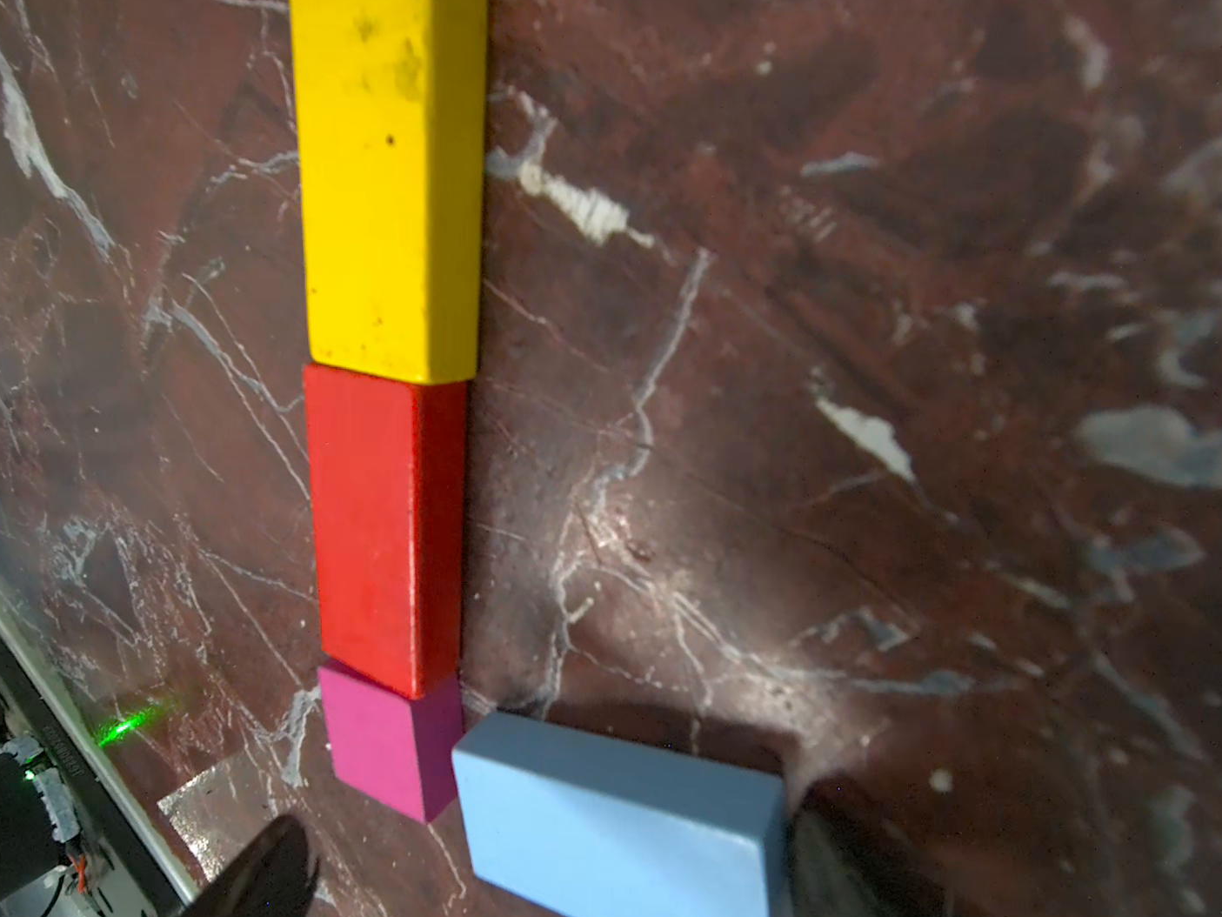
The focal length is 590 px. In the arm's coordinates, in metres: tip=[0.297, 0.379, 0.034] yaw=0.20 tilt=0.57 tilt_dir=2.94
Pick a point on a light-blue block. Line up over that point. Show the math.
Light-blue block: at (631, 835)
Going straight down, the gripper lands at: (575, 808)
Gap right in the image ≈ 0.010 m
Gap up in the image ≈ 0.000 m
Image right, in the arm's axes = (cos(yaw), sin(yaw)) = (cos(0.20), sin(0.20)) = (0.980, 0.199)
Image up, in the arm's axes = (-sin(yaw), cos(yaw)) = (-0.199, 0.980)
Move = gap right * image right + gap up * image up = 0.010 * (0.980, 0.199) + 0.000 * (-0.199, 0.980) = (0.010, 0.002) m
New position = tip + move = (0.297, 0.379) + (0.010, 0.002) = (0.307, 0.381) m
Length of the move = sqrt(0.010^2 + 0.002^2) = 0.010 m
Already lined up (within 0.02 m)? 0.010 < 0.02, so yes
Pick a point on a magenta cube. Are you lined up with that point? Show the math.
Magenta cube: at (393, 738)
Going straight down, the gripper lands at: (575, 808)
Gap right in the image ≈ -0.044 m
Gap up in the image ≈ -0.002 m
Image right, in the arm's axes = (cos(yaw), sin(yaw)) = (cos(0.20), sin(0.20)) = (0.980, 0.199)
Image up, in the arm's axes = (-sin(yaw), cos(yaw)) = (-0.199, 0.980)
Move = gap right * image right + gap up * image up = -0.044 * (0.980, 0.199) + (-0.002) * (-0.199, 0.980) = (-0.043, -0.011) m
New position = tip + move = (0.297, 0.379) + (-0.043, -0.011) = (0.254, 0.368) m
Length of the move = sqrt((-0.043)^2 + (-0.011)^2) = 0.044 m
Lined up (within 0.02 m)? 0.044 >= 0.02, so no
